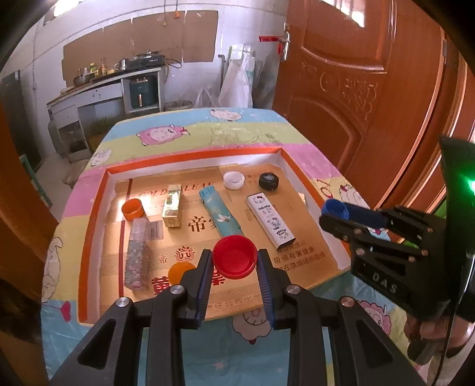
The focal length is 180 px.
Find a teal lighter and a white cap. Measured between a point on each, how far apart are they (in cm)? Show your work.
Teal lighter: at (218, 214), depth ≈ 21.2 cm
White cap: at (234, 180), depth ≈ 25.9 cm
Difference across the image ≈ 5.0 cm
Depth difference = 25.9 − 21.2 = 4.7 cm
Distance = √(difference across the image² + depth difference²) = √(5.0² + 4.7²) = 6.9 cm
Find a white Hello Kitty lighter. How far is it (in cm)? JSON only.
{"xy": [270, 220], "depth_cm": 21.5}
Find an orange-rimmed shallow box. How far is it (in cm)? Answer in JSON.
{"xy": [98, 205], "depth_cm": 19.4}
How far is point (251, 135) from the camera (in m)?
0.400
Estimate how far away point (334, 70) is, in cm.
47.2
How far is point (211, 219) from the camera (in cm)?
22.1
